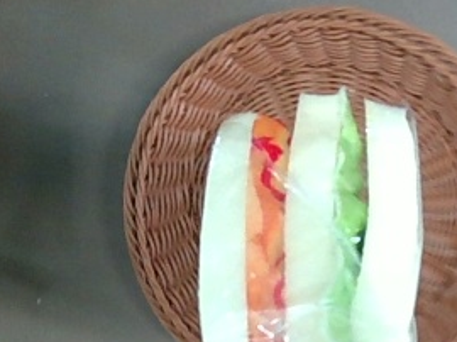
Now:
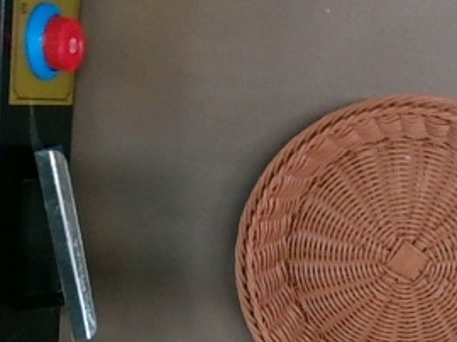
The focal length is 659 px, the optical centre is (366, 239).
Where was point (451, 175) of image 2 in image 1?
hidden
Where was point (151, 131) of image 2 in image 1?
[62, 2]
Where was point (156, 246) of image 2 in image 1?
[44, 139]
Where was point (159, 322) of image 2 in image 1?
[32, 230]
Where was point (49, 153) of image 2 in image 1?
out of view
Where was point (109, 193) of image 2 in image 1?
out of view
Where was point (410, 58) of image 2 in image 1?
out of view
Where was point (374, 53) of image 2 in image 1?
out of view
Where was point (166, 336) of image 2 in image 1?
[37, 247]
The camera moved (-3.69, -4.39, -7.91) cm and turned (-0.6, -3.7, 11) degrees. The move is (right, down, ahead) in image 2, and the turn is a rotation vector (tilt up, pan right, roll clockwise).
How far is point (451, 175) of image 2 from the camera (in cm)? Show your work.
Same point in image 1: hidden, so can't triangulate
Depth ≈ 57.1 cm
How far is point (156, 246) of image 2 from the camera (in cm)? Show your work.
Same point in image 1: (44, 139)
Lens distortion: small
Without the rotation = (44, 139) rotated by (0.6, 3.7, -11) degrees = (81, 193)
Parallax in x = 81 − 156 = -75 px
Pixels from centre = 81 − 366 = -285 px
Depth = (focal length × move right − pixels from centre × move ahead) / parallax = (659 × (-3.69) − (-285) × (-7.91)) / (-75) = (-2431.71 − 2254.35) / (-75) = -4686.06 / (-75) = 62.5 cm
